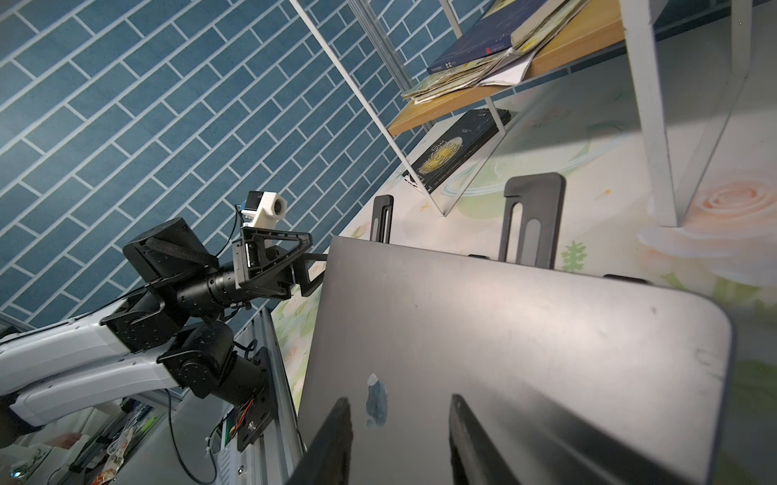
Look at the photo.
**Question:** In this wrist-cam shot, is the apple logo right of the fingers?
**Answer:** no

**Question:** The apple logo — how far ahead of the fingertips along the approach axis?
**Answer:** roughly 7.4 centimeters

